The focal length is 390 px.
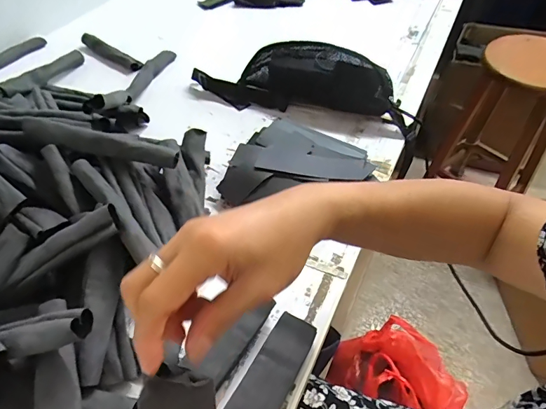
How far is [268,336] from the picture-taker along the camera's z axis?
0.434 m

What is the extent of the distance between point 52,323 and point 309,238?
10.05 inches

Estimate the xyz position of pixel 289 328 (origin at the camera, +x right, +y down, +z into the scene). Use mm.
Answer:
(17, 134, 424)

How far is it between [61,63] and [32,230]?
20.53 inches

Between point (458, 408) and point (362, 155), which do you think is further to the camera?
point (458, 408)

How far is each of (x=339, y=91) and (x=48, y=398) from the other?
609mm

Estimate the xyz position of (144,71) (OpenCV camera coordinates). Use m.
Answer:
(-0.257, -0.265, 0.785)

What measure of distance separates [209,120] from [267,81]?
0.161 m

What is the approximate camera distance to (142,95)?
732mm

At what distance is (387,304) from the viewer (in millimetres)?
1281

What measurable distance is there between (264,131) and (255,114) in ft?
0.343

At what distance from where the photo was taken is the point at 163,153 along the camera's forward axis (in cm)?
48.0

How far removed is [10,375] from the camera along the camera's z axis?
0.385 metres

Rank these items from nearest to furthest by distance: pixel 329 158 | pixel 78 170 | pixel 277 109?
pixel 78 170, pixel 329 158, pixel 277 109

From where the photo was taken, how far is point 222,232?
0.233 m

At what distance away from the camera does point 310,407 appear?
0.518m

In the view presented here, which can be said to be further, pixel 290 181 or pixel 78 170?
pixel 290 181

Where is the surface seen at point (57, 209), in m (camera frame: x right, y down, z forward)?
(-0.262, 0.006, 0.479)

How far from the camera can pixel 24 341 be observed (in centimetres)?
35.3

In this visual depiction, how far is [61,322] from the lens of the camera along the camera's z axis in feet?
1.152

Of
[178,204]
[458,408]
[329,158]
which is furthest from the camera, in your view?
[458,408]

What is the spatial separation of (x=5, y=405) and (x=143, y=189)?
0.848 feet

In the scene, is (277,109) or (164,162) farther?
(277,109)
